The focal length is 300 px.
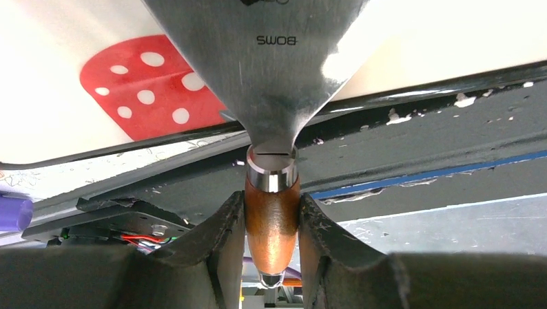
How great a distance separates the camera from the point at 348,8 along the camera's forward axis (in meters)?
0.077

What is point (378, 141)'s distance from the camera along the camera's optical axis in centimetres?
14.8

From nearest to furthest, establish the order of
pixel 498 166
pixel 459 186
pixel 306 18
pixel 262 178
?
pixel 306 18 → pixel 262 178 → pixel 498 166 → pixel 459 186

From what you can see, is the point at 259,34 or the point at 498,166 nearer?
the point at 259,34

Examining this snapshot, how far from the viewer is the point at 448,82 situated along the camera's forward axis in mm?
112

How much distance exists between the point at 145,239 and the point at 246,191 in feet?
0.729

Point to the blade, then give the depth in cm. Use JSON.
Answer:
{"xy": [271, 66], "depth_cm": 8.6}

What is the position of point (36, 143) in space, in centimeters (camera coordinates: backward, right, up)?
(-15.9, -12.8, 0.6)

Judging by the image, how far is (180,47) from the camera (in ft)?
0.270

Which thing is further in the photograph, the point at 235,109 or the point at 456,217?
the point at 456,217

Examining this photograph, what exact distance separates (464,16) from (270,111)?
0.209 ft

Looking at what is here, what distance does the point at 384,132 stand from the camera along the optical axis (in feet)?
0.463

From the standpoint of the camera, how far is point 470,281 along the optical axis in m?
0.031

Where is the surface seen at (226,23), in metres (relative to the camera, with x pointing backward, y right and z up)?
(-0.079, -0.012, 0.035)

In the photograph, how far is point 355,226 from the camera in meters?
0.264

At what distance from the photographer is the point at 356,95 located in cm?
12.0

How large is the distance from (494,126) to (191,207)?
0.206 m

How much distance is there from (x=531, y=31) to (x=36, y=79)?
172 mm
